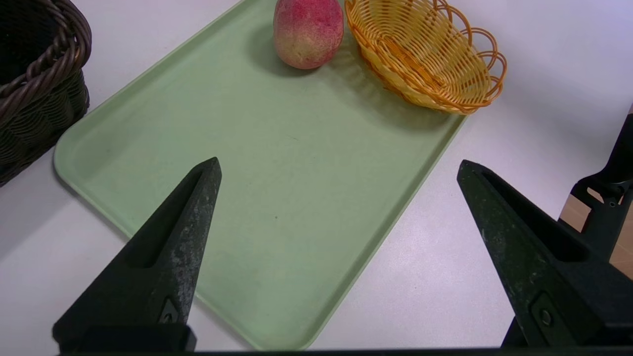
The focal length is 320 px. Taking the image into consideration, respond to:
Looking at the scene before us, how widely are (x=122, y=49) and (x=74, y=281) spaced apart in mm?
220

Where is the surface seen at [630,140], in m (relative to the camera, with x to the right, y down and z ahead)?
(0.451, -0.057, 0.453)

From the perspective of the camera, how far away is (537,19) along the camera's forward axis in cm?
43.0

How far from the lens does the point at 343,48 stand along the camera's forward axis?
1.167 feet

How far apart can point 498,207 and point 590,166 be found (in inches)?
14.66

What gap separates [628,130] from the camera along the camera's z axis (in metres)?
0.446

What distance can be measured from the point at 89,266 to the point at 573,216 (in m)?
0.563

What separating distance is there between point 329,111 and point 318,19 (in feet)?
0.282

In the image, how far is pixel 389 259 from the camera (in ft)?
0.951

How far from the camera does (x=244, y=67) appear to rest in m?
0.327

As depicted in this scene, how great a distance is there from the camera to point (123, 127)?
28.6 centimetres

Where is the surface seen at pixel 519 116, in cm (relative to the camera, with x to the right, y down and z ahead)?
(23.8, -7.5, 37.0)

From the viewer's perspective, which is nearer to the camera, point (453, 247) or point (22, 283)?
point (22, 283)

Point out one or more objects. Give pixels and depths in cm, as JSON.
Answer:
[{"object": "yellow dish", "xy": [426, 54], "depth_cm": 35.3}, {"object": "tray", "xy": [276, 197], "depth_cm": 28.9}]

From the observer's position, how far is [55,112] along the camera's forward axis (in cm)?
23.1

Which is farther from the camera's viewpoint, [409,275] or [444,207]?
[444,207]

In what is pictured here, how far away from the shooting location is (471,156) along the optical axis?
340 millimetres

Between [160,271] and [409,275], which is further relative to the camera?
[409,275]
